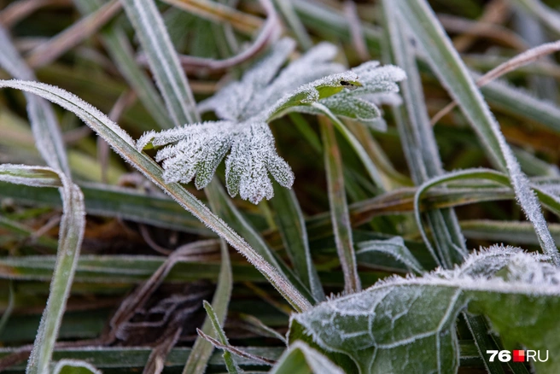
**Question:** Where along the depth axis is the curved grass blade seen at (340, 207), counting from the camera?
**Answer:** The curved grass blade seen at (340, 207) sits about 0.136 meters away.

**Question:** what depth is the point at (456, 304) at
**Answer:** The camera is 0.106 meters from the point at (456, 304).

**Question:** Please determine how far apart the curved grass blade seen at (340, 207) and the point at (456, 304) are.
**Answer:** That's roughly 0.036 meters.

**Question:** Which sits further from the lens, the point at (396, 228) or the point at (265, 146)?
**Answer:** The point at (396, 228), it's more distant.

